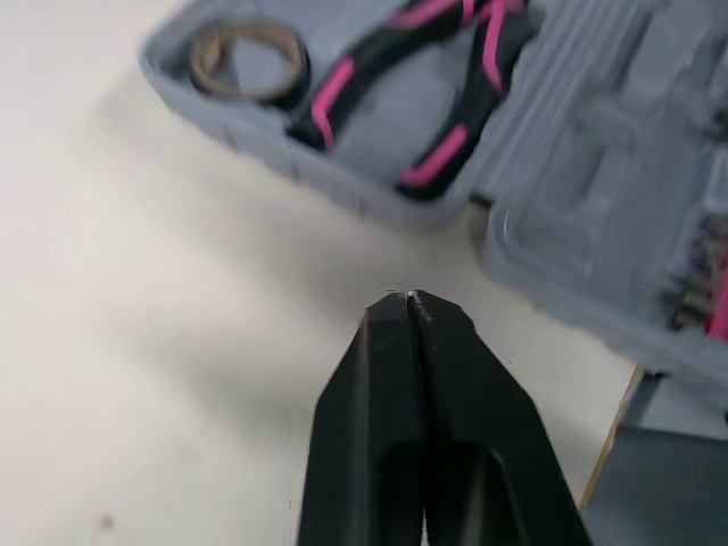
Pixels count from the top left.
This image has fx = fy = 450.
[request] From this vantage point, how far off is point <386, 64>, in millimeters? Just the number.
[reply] 172
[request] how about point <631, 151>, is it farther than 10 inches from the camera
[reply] nope
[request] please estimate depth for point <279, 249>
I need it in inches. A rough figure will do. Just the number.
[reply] 6
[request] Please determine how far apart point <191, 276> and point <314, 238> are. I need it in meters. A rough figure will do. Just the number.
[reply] 0.04
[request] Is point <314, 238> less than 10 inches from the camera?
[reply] yep
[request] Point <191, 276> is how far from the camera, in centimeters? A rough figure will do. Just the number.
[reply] 14
